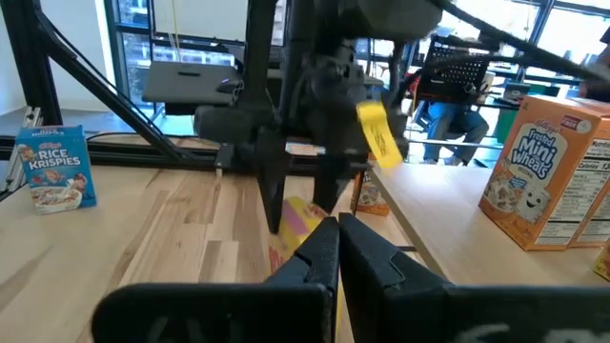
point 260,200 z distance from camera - 56.8 centimeters.
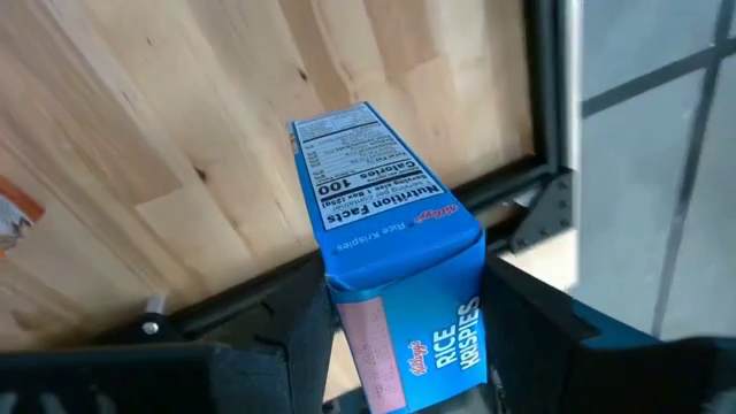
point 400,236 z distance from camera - 9.7 centimeters.
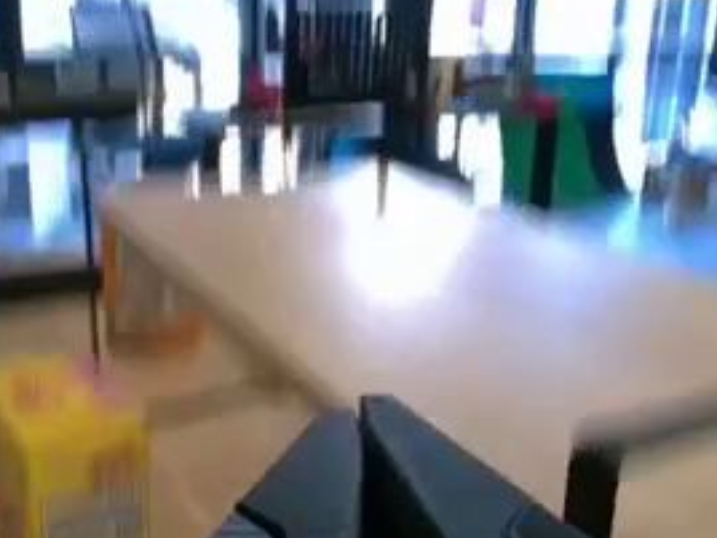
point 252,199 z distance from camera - 49.7 centimeters.
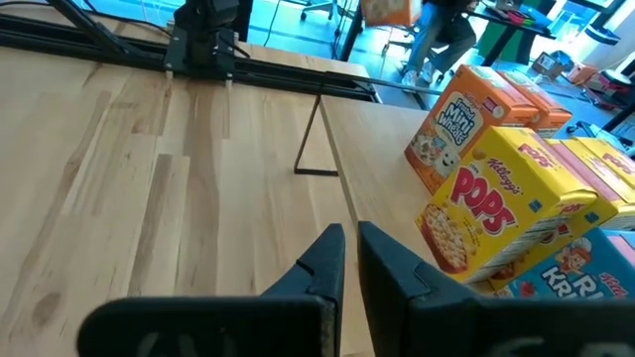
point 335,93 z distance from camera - 71.9 centimeters.
